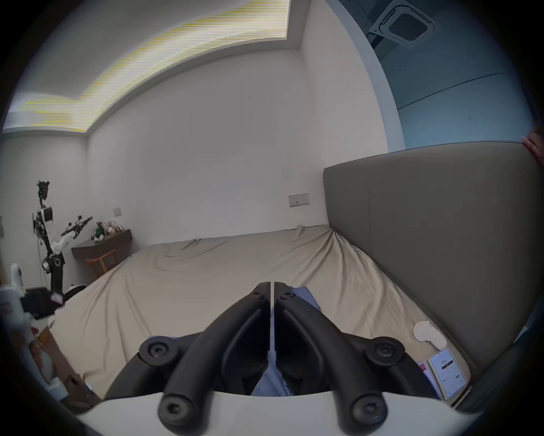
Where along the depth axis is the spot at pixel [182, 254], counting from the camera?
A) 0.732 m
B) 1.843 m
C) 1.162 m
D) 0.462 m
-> C) 1.162 m
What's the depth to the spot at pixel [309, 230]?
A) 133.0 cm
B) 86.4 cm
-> A) 133.0 cm
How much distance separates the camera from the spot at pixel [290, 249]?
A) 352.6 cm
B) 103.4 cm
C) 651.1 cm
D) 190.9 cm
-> B) 103.4 cm
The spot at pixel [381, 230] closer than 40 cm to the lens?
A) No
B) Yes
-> A) No
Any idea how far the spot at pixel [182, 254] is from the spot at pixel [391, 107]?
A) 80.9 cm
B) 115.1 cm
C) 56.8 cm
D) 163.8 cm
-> D) 163.8 cm
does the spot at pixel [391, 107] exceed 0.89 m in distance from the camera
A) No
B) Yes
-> A) No
